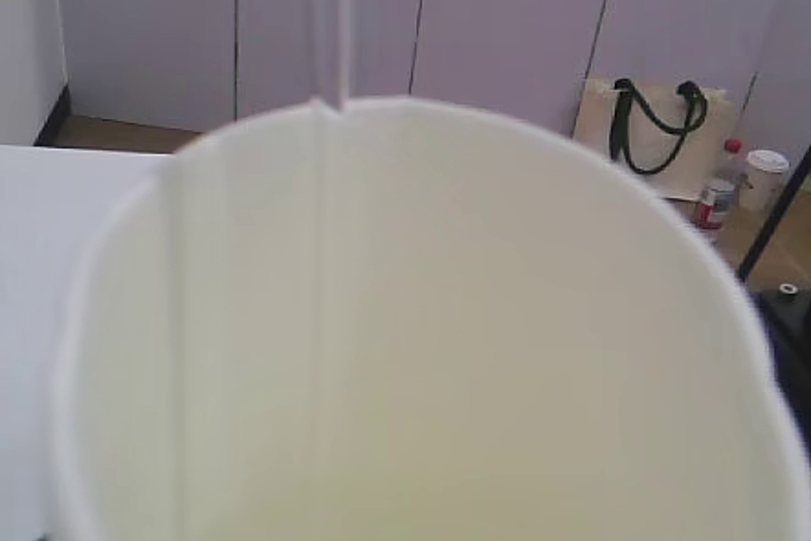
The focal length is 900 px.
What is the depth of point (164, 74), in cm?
203.4
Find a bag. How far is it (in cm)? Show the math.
Pixel: (659, 129)
Opposite edges: (577, 115), (722, 150)
Apparent span = √((722 − 577)² + (150 − 115)²) = 149 px
Actual span ≈ 37.4 cm
Depth = focal length × actual span ÷ apparent span = 900 × 37.4 ÷ 149 = 225.9 cm
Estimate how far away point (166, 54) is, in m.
2.007
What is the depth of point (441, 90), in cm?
209.3
